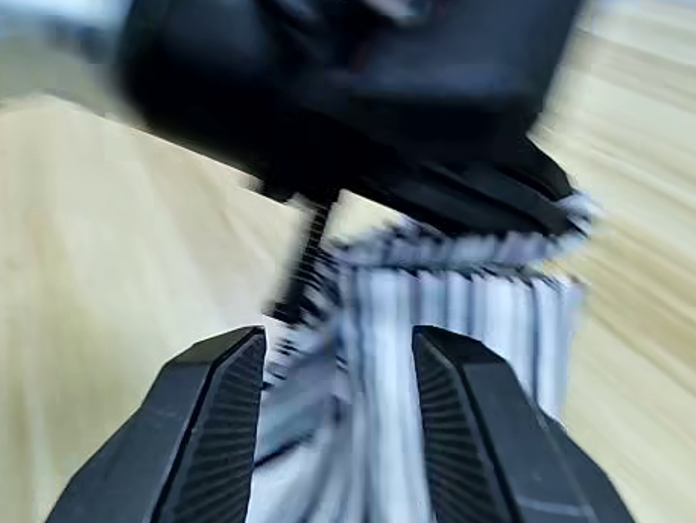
(1) Would you say the hanging cloth at (386,330) sits under 110 mm away from the camera?
Solution: No.
(2) Would you say the surface at (205,192) sits under 150 mm away from the camera?
Solution: No.
(3) Would you say the surface at (547,338) sits under 300 mm away from the camera?
Solution: Yes.
(4) Would you say the surface at (94,274) sits under 500 mm away from the camera?
Solution: Yes.
(5) Would you say the surface at (25,224) sits under 200 mm away from the camera?
Solution: No.
(6) Would you say the surface at (204,8) sits under 70 mm away from the camera?
Solution: No.
